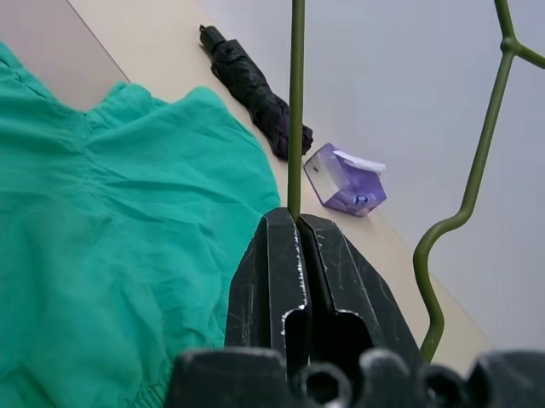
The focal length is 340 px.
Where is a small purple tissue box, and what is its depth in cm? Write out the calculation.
Position in the image: (343, 182)
Edge pixels: (334, 208), (354, 157)
Apparent span = sqrt((354 - 334)^2 + (208 - 157)^2) = 55 px
Physical span ≈ 8.4 cm
Depth = focal length * physical span / apparent span = 340 * 8.4 / 55 = 51.9 cm
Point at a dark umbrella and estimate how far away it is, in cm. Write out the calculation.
Position in the image: (233, 67)
Edge pixels: (236, 98), (264, 77)
Apparent span = sqrt((264 - 236)^2 + (98 - 77)^2) = 35 px
Physical span ≈ 6.0 cm
Depth = focal length * physical span / apparent span = 340 * 6.0 / 35 = 58.3 cm
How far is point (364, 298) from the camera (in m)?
0.062
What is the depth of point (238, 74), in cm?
55.5
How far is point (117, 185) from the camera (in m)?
0.271
